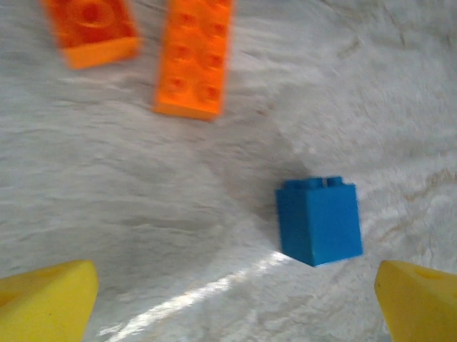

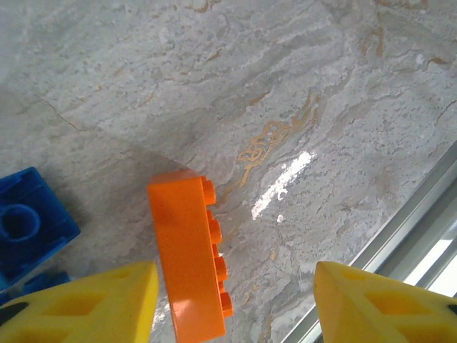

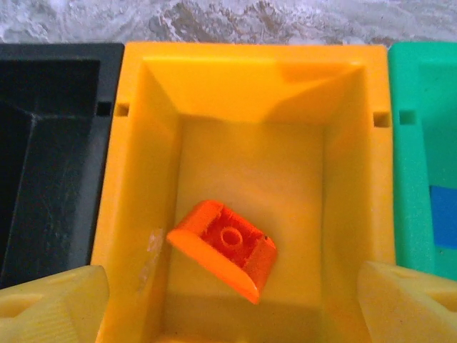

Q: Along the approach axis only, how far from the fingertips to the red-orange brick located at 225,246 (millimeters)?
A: 47 millimeters
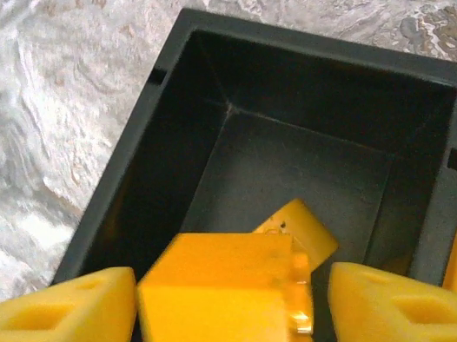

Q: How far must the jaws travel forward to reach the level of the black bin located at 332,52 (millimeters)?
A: 60 millimeters
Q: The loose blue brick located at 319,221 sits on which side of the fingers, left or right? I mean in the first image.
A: right
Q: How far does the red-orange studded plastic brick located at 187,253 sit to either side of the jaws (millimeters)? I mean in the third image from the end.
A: left 18 millimeters
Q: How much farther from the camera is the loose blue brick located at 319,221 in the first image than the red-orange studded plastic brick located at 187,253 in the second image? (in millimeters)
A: 34 millimeters
